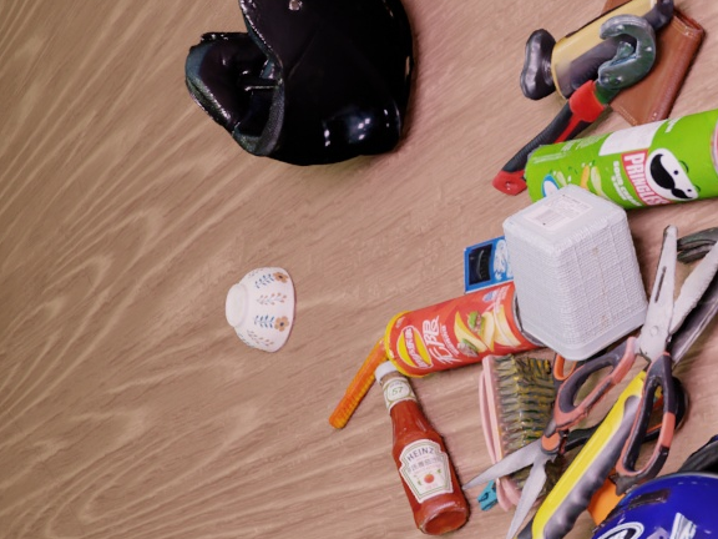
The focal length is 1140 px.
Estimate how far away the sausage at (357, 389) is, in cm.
133.7
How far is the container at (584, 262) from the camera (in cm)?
96.8
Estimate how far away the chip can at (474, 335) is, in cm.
113.3
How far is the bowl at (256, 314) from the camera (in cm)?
151.9
